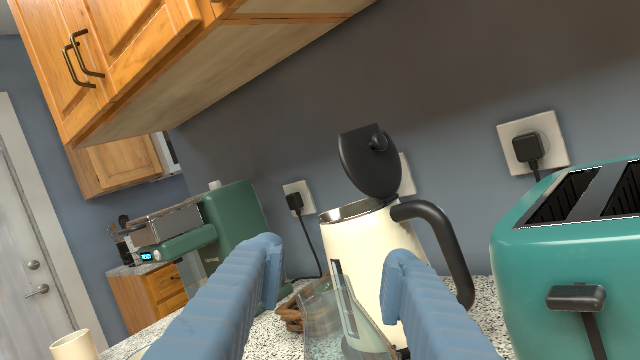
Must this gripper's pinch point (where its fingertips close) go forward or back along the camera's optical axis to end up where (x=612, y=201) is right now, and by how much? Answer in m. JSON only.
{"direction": "forward", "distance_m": 0.057}

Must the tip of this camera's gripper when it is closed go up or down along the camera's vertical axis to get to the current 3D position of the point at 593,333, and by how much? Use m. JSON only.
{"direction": "down", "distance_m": 0.040}

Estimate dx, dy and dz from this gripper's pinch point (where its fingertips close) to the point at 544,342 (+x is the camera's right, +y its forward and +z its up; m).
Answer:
(0.165, 0.026, -0.058)

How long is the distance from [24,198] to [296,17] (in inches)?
105.16

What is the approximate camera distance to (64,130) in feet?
3.40

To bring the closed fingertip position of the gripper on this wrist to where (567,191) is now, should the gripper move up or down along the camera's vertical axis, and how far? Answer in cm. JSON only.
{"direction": "up", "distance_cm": 5.6}

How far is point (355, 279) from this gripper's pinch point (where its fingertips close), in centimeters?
26.1

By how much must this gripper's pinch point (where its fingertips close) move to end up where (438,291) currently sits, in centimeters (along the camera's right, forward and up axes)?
(5.4, -7.7, 1.0)

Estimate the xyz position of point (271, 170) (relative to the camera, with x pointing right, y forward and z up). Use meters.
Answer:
(-0.123, 1.054, 0.024)

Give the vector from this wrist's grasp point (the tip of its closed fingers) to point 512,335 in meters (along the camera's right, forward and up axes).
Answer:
(0.153, 0.054, -0.062)

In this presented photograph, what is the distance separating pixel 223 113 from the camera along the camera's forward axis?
1120mm

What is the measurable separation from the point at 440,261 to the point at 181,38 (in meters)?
0.60

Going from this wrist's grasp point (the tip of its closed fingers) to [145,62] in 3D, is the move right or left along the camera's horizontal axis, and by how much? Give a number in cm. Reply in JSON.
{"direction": "left", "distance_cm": 29.4}

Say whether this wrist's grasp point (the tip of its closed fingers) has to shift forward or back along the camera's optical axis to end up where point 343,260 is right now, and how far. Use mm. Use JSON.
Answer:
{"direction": "forward", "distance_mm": 258}

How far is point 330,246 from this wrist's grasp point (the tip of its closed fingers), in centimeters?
27.4

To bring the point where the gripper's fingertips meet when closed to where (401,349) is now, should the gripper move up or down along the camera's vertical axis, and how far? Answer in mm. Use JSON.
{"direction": "down", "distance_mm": 149}

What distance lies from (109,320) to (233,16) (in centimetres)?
282.3

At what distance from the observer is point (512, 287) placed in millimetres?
331

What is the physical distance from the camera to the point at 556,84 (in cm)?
58.4

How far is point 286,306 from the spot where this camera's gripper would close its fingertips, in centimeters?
53.0
